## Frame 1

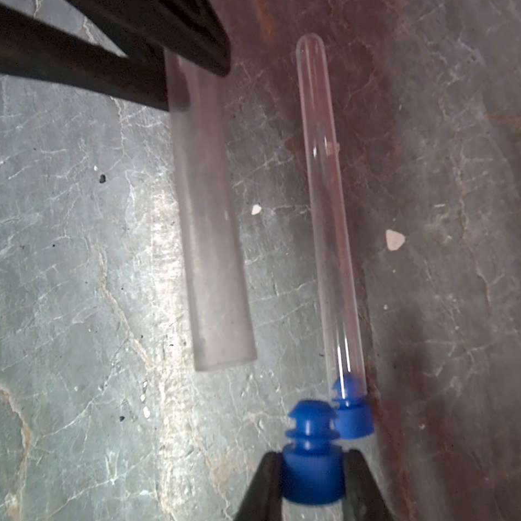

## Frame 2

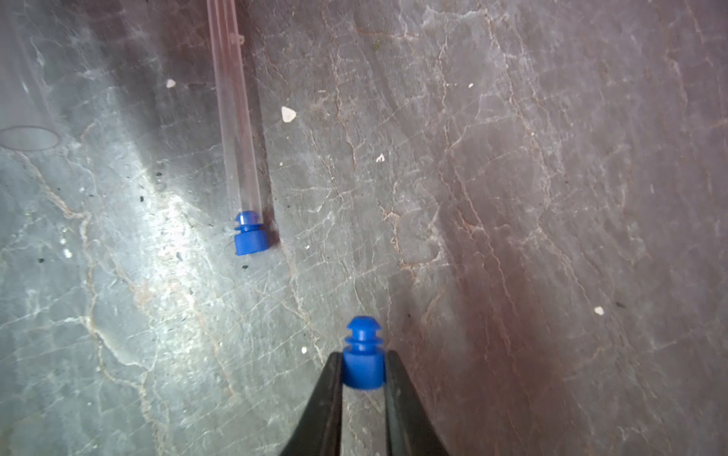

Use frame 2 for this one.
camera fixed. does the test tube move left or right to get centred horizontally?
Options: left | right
right
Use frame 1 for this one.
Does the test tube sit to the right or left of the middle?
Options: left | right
right
